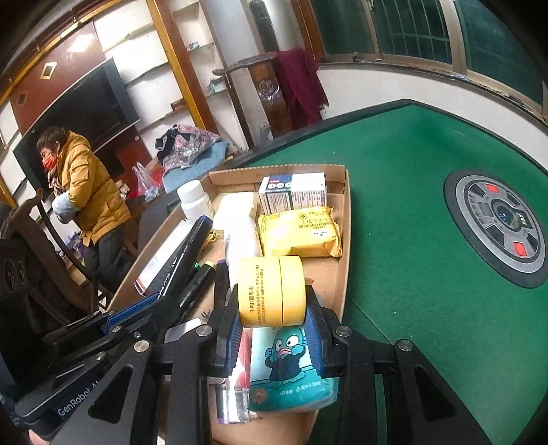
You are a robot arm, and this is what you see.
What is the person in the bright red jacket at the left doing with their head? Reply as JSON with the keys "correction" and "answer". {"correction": "The jacket is mustard yellow, not bright red.", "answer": "The head is bent downward."}
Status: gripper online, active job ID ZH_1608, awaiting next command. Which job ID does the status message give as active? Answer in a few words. ZH_1608
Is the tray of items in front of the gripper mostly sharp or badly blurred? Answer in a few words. Mostly sharp
Need depth of the teal cartoon tissue pack at (291, 363) from the camera. Report lengths in mm. Leave out the unit. 99
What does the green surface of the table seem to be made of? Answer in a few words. Felt or similar cloth
what's the gap in depth from the spot at (185, 253) to the white-blue box at (293, 191)
Report lengths in mm. Leave out the unit. 73
